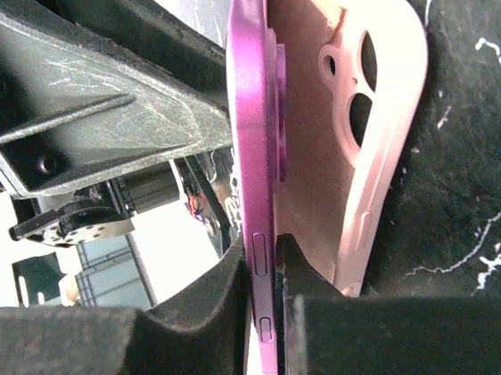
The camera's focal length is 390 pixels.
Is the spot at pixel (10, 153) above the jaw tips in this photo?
yes
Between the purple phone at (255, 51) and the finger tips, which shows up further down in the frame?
the finger tips
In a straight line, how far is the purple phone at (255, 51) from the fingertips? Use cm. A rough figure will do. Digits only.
9
